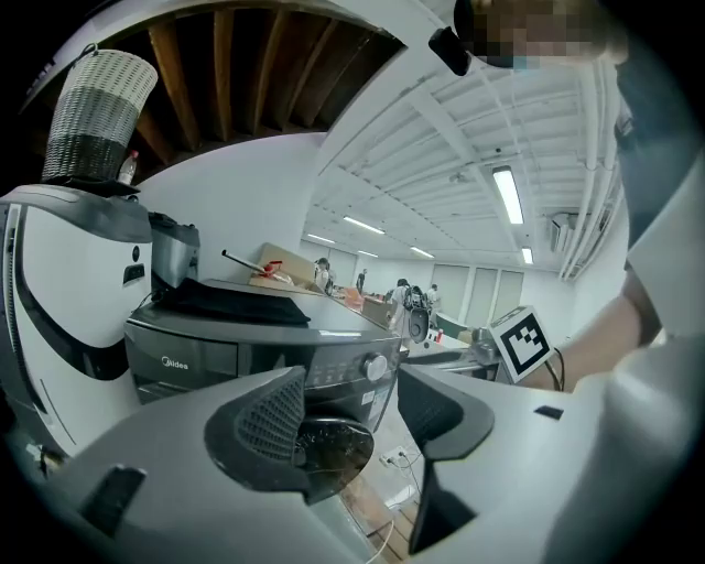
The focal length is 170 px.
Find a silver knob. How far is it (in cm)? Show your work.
Pixel: (376, 362)
Opposite edges: (365, 375), (384, 356)
Size in pixels = sqrt((384 - 365)**2 + (375 - 356)**2) = 27 px
Physical size ~ 6.1 cm
Depth = focal length * physical size / size in pixels = 170 * 6.1 / 27 = 38.4 cm
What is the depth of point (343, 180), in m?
2.59
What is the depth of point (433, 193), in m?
2.40
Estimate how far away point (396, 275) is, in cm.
577.3
